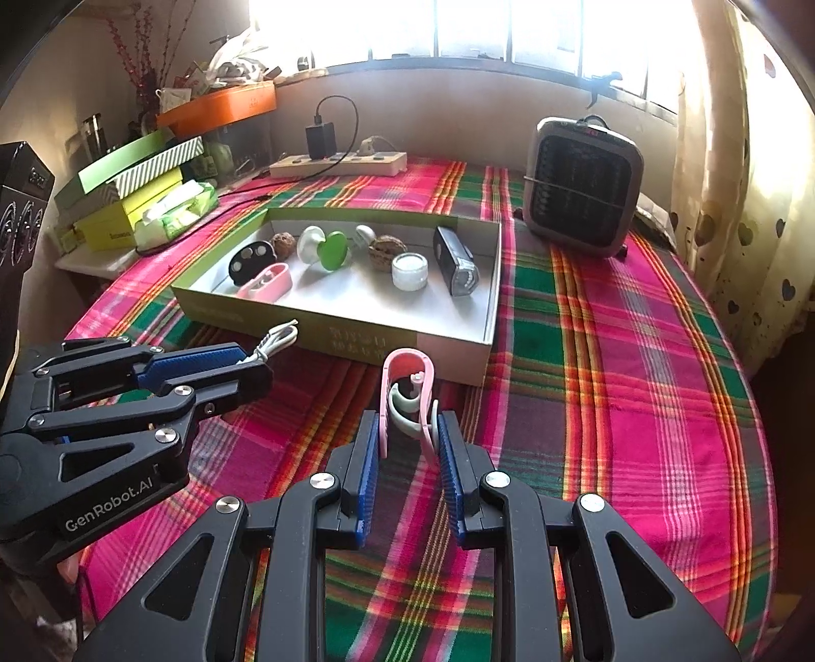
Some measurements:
[request] i need the depth for the pink clip @ (x=403, y=361)
a) 134 mm b) 243 mm c) 74 mm d) 41 mm
[reply] a) 134 mm
[request] Need depth of the white cap @ (x=408, y=267) from the camera.
a) 115 mm b) 225 mm c) 161 mm
[reply] b) 225 mm
[request] will need to grip the white cap @ (x=408, y=267), how wide is it
a) 100 mm b) 26 mm c) 194 mm d) 51 mm
[reply] b) 26 mm
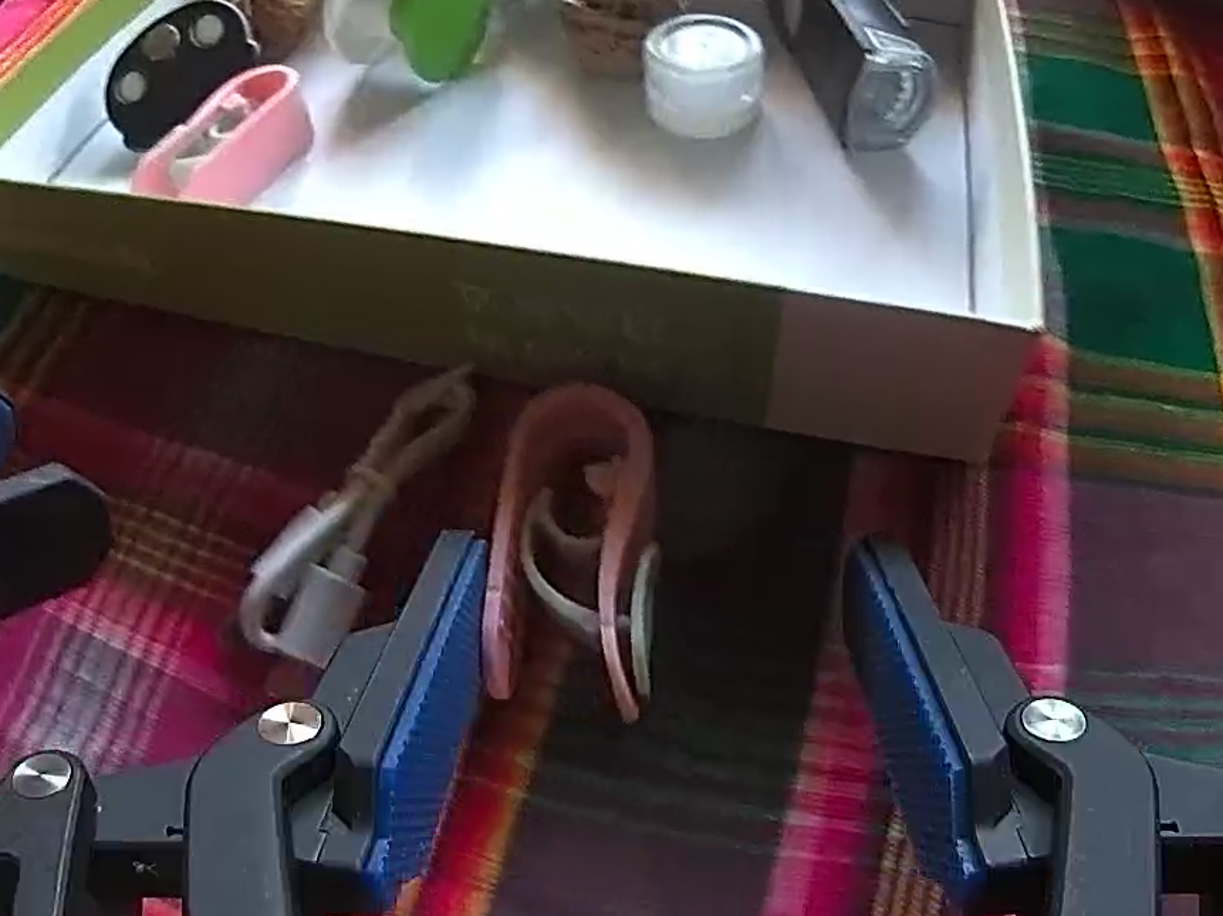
[request] i need the depth for the pink clip @ (x=245, y=134)
a) 177 mm b) 59 mm c) 86 mm d) 123 mm
[reply] a) 177 mm
[request] Need depth of the white cap @ (x=703, y=63) from the camera.
a) 184 mm b) 39 mm c) 85 mm d) 18 mm
[reply] a) 184 mm
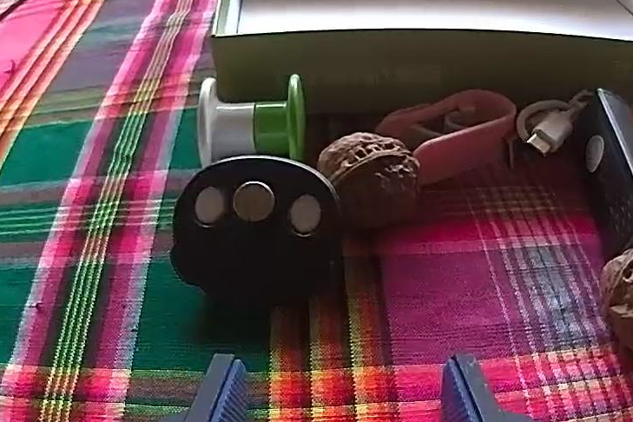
[request] i need the depth for the black round gadget @ (x=257, y=225)
a) 33 mm b) 67 mm c) 137 mm d) 16 mm
[reply] c) 137 mm
[request] Need depth of the green-and-white box @ (x=557, y=41) from the camera.
a) 176 mm b) 93 mm
[reply] a) 176 mm
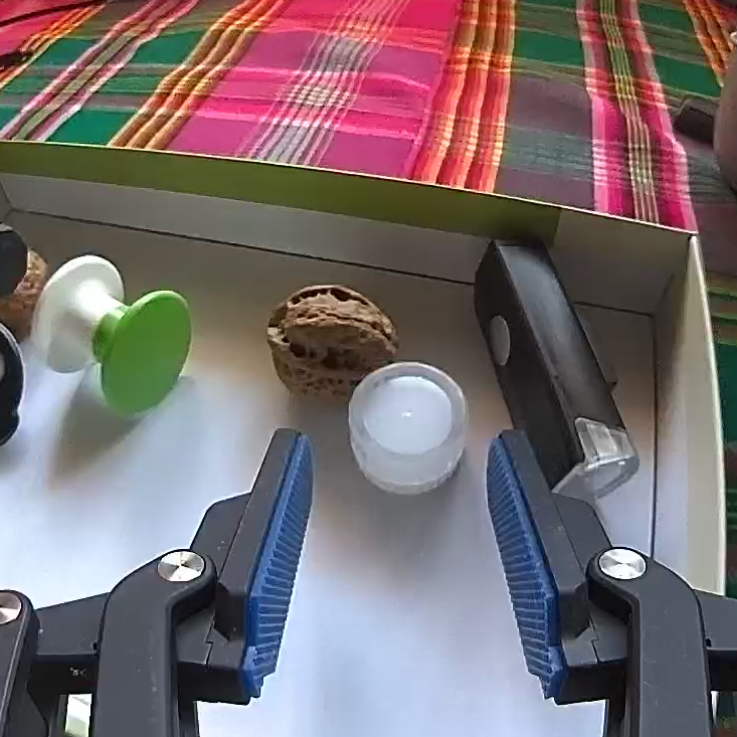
[request] i need the depth for the bumpy walnut @ (x=328, y=337)
a) 140 mm b) 87 mm
[reply] a) 140 mm
